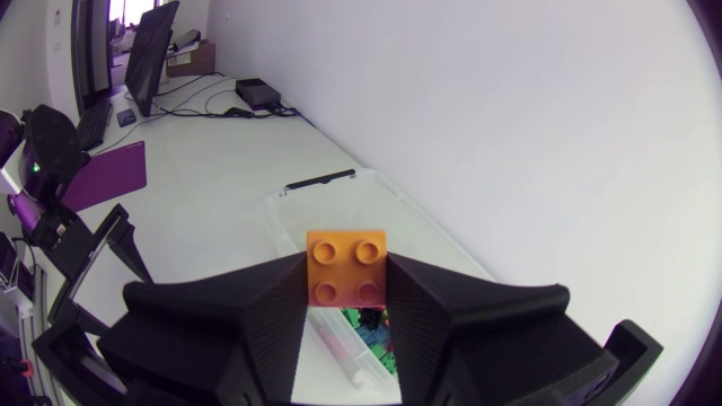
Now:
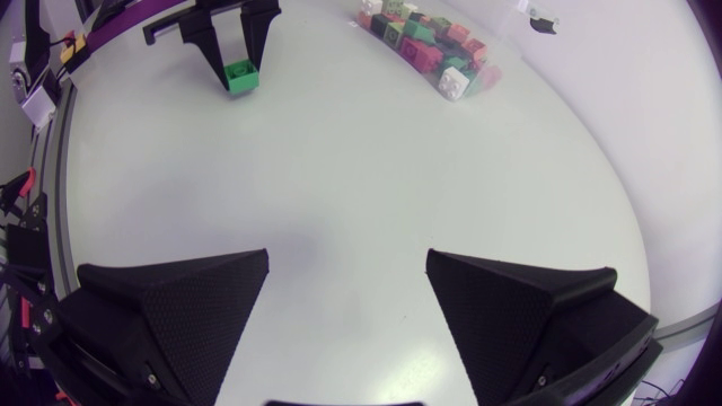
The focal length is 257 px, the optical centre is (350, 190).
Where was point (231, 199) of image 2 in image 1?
out of view
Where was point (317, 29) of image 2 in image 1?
hidden
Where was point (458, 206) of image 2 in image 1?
out of view
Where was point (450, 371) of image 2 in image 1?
out of view
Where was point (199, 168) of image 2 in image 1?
out of view
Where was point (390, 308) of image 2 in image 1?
out of view
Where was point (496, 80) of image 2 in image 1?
hidden
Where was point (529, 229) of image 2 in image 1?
out of view
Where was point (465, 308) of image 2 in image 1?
on the gripper
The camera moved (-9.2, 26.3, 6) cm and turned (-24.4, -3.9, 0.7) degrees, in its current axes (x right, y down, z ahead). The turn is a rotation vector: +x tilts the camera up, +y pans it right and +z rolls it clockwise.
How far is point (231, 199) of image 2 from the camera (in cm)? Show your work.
Same point in image 1: out of view, so can't triangulate
Depth ≈ 20.7 cm
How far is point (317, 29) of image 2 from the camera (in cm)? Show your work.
Same point in image 1: hidden, so can't triangulate
Depth ≈ 34.8 cm
